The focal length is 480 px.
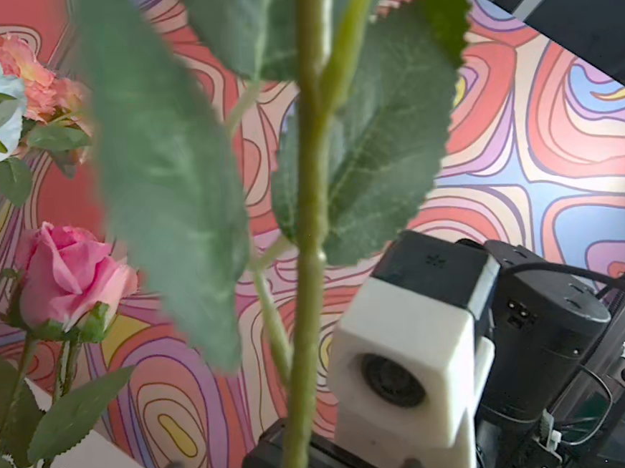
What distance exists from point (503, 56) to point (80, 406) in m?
0.763

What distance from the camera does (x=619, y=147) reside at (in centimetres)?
78.2

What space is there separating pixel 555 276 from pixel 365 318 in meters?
0.141

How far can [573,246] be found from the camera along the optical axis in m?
0.804

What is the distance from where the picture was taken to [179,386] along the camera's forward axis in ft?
2.857

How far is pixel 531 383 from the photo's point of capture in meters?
0.217

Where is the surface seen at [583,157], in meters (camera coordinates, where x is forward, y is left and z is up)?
(0.789, -0.431, 0.116)

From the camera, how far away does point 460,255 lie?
14.6cm

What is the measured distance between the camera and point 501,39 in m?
0.780

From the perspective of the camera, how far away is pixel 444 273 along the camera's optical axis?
14.1 cm

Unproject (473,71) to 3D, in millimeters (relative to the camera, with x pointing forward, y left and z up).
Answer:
(788, -260, 250)

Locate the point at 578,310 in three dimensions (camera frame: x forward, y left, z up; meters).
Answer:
(0.206, -0.110, -0.029)

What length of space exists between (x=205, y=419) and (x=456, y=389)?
828 millimetres

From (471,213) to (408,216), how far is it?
0.751 meters

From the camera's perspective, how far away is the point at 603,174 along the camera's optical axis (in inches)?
31.06

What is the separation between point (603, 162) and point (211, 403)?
759 mm

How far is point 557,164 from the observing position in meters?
0.793
